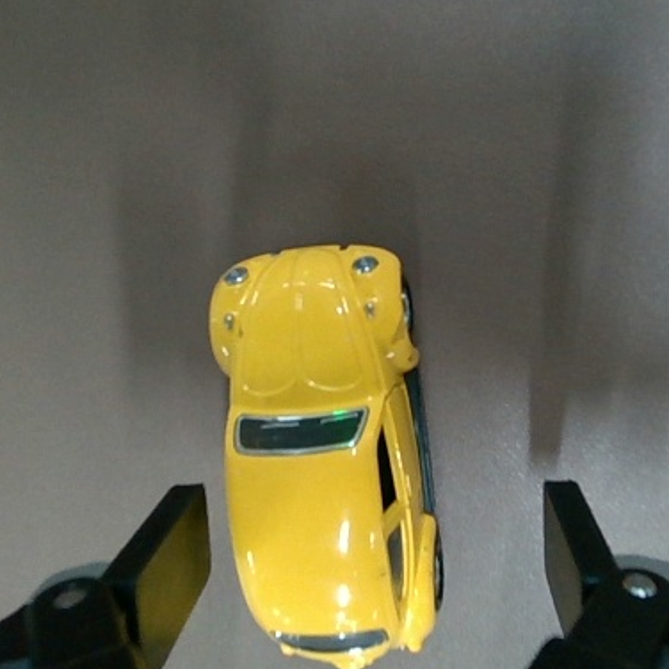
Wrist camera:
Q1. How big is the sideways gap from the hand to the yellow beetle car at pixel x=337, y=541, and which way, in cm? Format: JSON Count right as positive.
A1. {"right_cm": -0.7}

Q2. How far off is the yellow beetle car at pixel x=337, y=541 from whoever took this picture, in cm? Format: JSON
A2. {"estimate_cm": 13.9}

